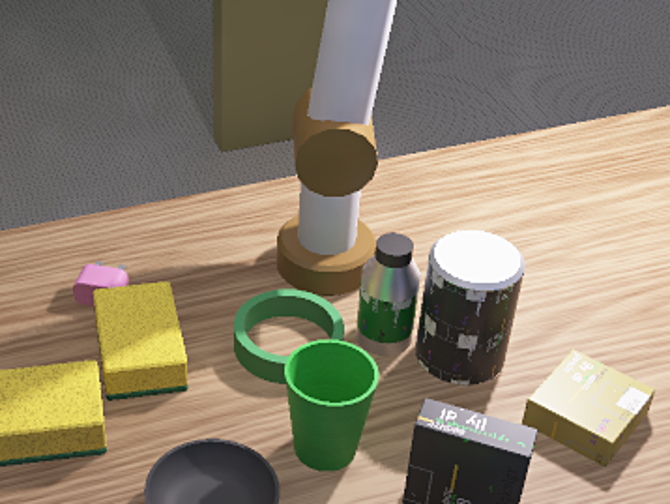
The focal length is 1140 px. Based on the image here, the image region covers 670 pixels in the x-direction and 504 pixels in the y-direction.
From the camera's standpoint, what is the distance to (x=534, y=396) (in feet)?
2.994

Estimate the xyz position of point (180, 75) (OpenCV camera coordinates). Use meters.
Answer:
(-0.395, -0.451, 2.902)

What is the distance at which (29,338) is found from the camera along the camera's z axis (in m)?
0.963

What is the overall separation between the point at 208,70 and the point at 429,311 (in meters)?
2.108

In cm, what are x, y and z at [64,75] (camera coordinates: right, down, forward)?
(-69.2, -45.3, 287.4)

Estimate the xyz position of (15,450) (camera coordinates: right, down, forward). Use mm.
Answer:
(-241, 151, 841)

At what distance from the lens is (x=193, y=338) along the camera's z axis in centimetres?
97.8

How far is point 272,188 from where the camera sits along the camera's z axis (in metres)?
1.159

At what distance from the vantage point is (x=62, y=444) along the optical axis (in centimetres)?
84.9

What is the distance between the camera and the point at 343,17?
0.885 meters

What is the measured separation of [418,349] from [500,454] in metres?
0.186

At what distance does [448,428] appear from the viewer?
0.800 m

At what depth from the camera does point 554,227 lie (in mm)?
1135

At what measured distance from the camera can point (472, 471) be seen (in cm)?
80.9
